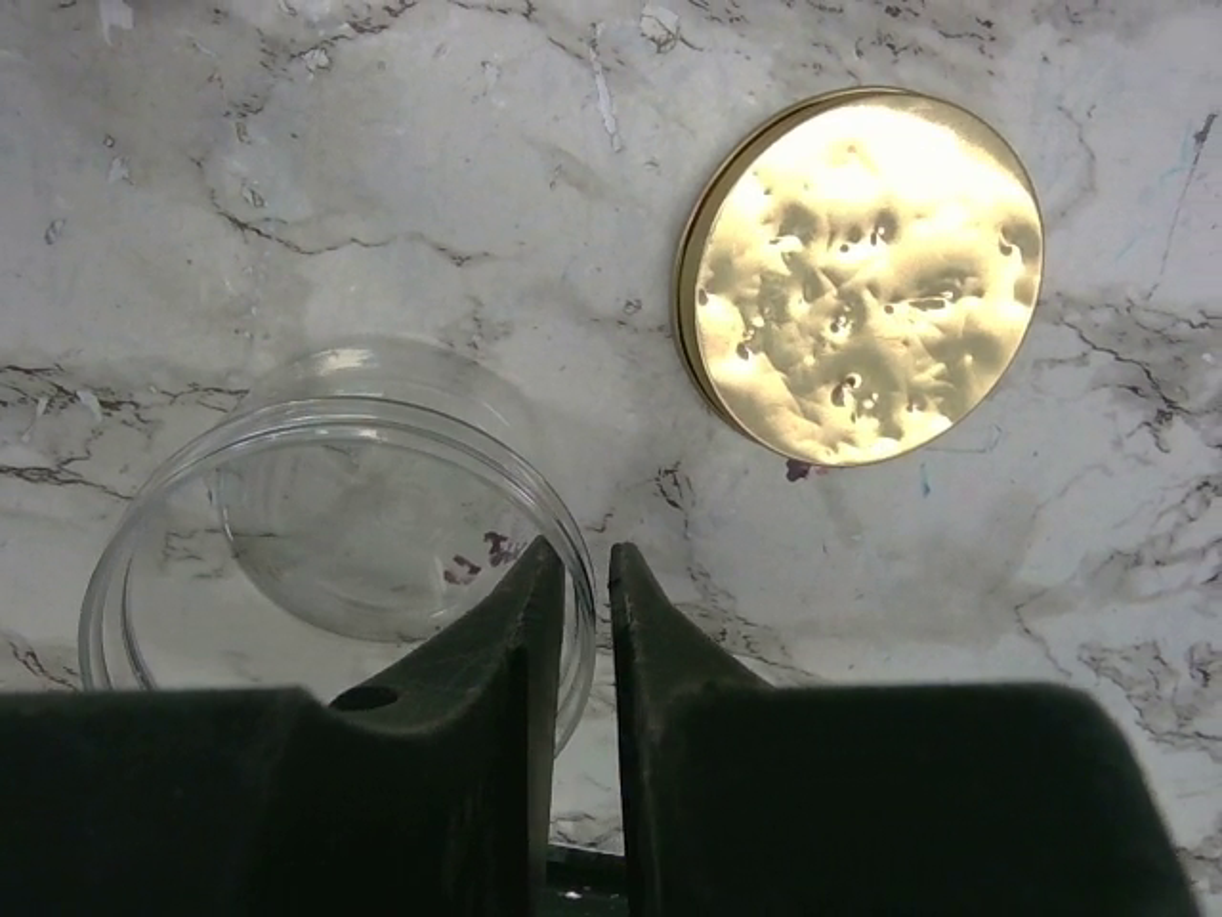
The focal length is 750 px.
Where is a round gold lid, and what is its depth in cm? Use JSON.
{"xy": [863, 247], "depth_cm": 16.2}
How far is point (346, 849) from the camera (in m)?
0.043
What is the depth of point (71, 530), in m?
0.171
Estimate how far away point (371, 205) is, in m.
0.154
